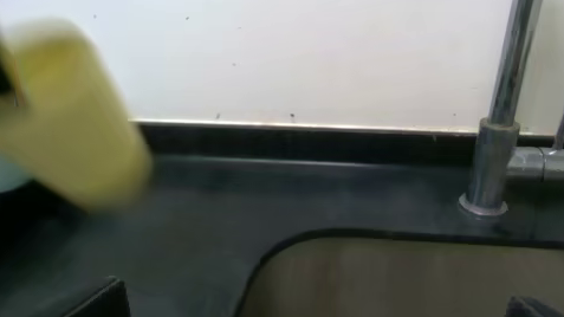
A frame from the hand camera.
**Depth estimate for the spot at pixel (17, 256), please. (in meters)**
0.377 m from the camera.

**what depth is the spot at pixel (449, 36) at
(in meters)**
Somewhere near 0.429 m.

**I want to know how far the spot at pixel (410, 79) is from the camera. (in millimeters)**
That's 457 mm.

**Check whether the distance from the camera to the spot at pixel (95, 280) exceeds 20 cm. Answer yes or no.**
yes

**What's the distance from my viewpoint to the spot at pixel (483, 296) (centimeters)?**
Around 35.7 cm.

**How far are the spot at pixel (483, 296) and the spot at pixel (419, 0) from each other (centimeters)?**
31.9 cm

